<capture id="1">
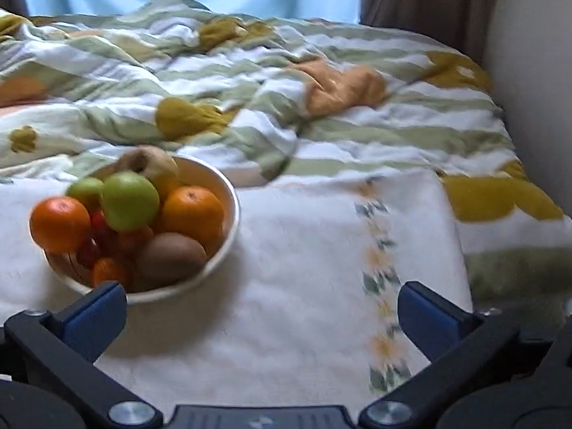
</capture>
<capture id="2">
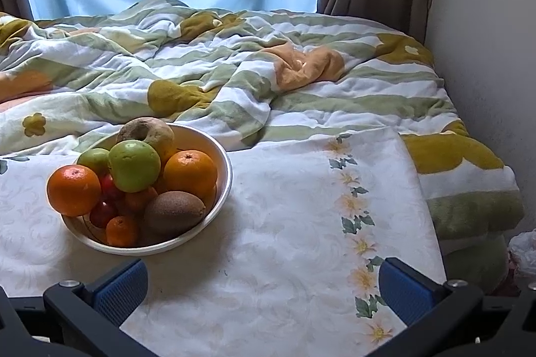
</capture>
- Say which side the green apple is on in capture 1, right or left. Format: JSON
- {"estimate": "left"}
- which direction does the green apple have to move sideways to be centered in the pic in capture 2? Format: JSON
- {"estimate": "right"}
